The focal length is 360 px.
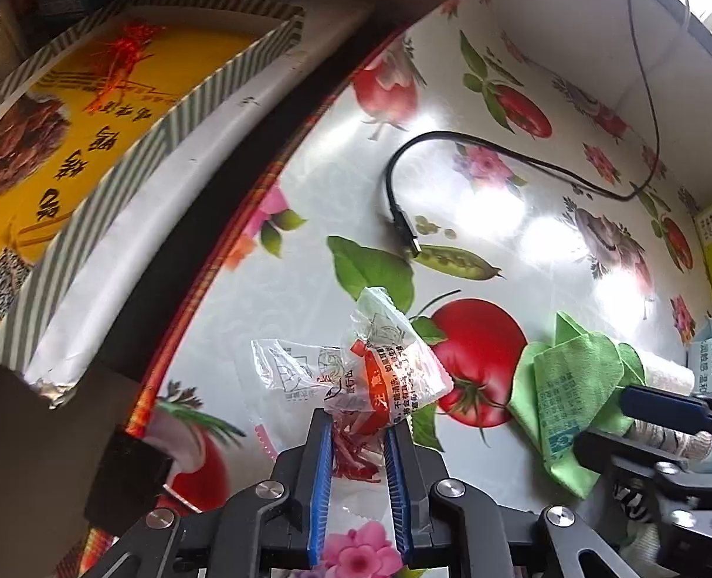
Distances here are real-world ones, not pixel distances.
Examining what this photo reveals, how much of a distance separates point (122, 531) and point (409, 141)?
0.873 feet

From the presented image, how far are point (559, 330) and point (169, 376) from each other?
20.2 centimetres

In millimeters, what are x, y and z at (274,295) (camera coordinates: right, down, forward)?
(-37, 2, 163)

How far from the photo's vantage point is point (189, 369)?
5.59 inches

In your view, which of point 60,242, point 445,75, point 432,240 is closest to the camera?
point 60,242

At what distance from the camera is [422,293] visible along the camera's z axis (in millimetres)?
182

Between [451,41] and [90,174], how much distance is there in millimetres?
294

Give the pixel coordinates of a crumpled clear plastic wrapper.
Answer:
(387, 363)

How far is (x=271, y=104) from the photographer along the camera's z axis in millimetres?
238

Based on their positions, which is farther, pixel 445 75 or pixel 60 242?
pixel 445 75

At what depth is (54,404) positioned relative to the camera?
0.127m

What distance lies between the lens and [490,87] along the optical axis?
282mm

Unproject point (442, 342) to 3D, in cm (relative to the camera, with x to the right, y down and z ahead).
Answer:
(4.3, 2.6, 17.5)

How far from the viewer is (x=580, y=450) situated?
140 millimetres

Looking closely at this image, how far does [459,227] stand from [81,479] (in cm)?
24.3

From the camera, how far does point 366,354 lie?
12.2cm

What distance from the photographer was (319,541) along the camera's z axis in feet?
0.217

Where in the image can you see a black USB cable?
(477,140)
